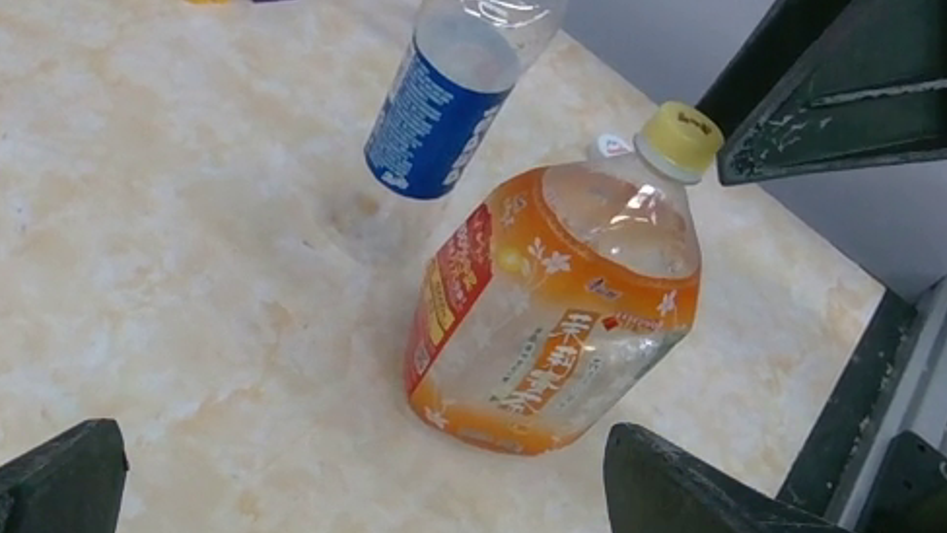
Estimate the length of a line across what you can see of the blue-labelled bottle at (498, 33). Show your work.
True span ≈ 5.9 cm
Edge pixels: (423, 4), (540, 50)
Span in pixels = √((540 − 423)² + (50 − 4)²) = 126 px
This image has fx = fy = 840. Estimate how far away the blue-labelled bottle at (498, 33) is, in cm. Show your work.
Depth = focal length × true span / span in pixels = 840 × 5.9 / 126 = 39.3 cm
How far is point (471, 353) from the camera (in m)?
0.404
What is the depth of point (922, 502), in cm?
47.7
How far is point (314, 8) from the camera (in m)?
0.632
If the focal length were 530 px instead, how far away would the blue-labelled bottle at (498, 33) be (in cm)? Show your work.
Depth = focal length × true span / span in pixels = 530 × 5.9 / 126 = 24.8 cm
